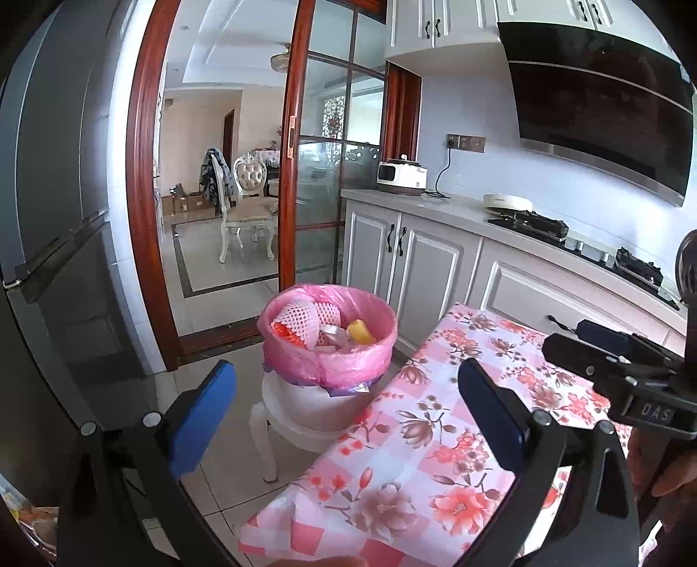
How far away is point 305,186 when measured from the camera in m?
1.365

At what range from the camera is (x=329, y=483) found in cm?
26.0

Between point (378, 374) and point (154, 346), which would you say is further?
point (154, 346)

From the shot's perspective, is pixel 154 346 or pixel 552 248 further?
pixel 154 346

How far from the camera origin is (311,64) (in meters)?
1.048

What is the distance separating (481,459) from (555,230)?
851 millimetres

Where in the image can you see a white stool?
(287, 418)

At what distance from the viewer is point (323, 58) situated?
3.444 feet

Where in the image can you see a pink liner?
[327, 344]

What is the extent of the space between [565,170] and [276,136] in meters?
4.707

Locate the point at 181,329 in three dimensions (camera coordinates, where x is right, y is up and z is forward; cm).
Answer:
(-102.3, -26.2, 141.2)

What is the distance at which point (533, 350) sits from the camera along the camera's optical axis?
1.656 feet

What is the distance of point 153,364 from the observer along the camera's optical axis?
1.023m

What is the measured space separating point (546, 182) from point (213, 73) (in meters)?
4.636

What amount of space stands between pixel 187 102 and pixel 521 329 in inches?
230.44

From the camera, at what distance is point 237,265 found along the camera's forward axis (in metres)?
2.372

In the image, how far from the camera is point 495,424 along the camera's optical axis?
0.250ft

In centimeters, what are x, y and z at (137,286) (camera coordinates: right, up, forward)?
(-88.5, 0.4, 87.3)

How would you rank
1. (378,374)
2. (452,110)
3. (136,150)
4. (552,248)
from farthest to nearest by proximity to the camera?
(452,110)
(136,150)
(552,248)
(378,374)
